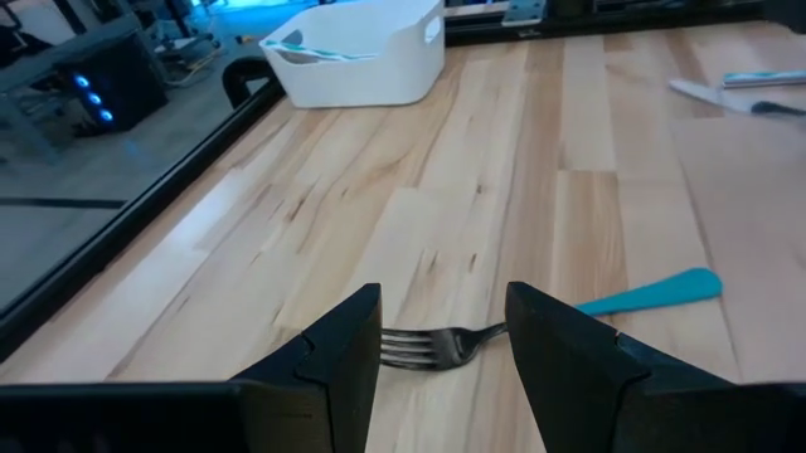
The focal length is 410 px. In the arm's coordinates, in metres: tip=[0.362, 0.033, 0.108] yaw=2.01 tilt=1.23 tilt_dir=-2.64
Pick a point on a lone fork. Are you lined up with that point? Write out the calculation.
Lone fork: pixel (422, 346)
Spot straight below the gripper: below the image
Offset right in the image ≈ -0.021 m
Offset up in the image ≈ 0.065 m
Image right, in the arm's axes = (cos(yaw), sin(yaw)) = (cos(2.01), sin(2.01)) = (-0.425, 0.905)
Image up, in the arm's axes = (-sin(yaw), cos(yaw)) = (-0.905, -0.425)
Move = offset right × image right + offset up × image up = -0.021 × (-0.425, 0.905) + 0.065 × (-0.905, -0.425) = (-0.050, -0.047) m
Goal = tip + move = (0.362, 0.033) + (-0.050, -0.047) = (0.312, -0.014) m
Length of the move = √((-0.050)² + (-0.047)²) = 0.069 m
Lined up (within 0.02 m)? 0.069 ≥ 0.02, so no
